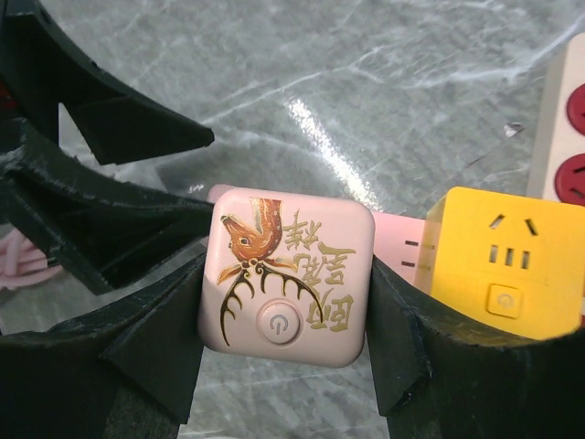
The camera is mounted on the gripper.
range delta pixel x=170, y=66 minus pixel x=544, y=181:
9 centimetres
pixel x=398, y=402 z distance from camera:
9 centimetres
estimated 3D distance, pixel x=386, y=245 to pixel x=544, y=181:
10 centimetres
distance pixel x=398, y=402 to pixel x=528, y=171:
21 centimetres
farther target (pixel x=356, y=184, pixel x=386, y=245):
pixel x=356, y=184
depth at pixel x=47, y=94:
19 centimetres
spatial distance pixel x=170, y=66 to pixel x=356, y=184:
19 centimetres
